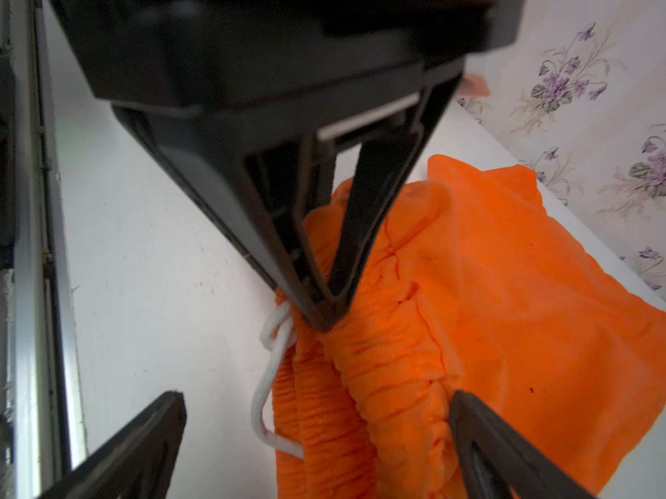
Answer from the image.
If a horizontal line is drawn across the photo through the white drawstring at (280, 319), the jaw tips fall below it.
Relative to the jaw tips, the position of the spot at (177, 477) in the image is lower.
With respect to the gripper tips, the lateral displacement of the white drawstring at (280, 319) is 11 mm left.
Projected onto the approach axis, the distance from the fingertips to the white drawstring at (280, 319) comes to 17 mm.
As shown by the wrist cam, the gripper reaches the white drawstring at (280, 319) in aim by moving up.
